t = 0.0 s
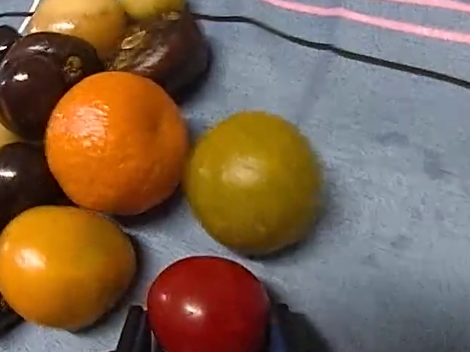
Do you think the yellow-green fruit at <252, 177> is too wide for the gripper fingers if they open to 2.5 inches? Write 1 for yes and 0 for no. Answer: 0
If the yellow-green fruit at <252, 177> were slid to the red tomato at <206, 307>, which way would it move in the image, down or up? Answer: down
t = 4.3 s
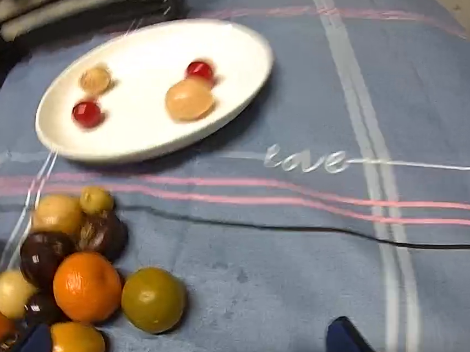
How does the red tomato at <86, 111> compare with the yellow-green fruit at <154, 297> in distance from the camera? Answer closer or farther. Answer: farther
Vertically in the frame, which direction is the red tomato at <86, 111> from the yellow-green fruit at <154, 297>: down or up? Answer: up
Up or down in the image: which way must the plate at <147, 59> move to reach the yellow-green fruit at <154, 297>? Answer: down
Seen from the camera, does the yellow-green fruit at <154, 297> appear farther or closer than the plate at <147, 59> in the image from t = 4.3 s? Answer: closer
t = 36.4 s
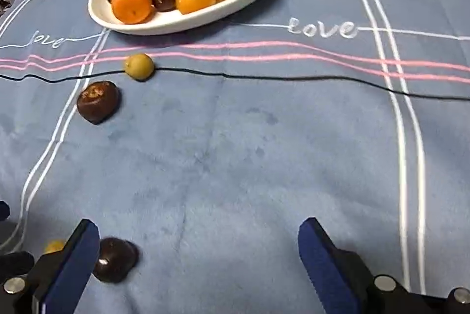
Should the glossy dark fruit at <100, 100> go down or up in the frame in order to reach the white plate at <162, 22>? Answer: up
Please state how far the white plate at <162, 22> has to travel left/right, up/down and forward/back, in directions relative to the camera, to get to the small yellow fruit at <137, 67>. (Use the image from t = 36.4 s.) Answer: 0.9 inches to the left, 1.6 inches down, 0.2 inches forward
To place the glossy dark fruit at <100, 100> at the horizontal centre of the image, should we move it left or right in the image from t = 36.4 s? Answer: right
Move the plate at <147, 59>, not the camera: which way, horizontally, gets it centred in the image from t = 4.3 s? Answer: right
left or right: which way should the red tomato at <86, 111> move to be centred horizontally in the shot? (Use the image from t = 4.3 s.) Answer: right
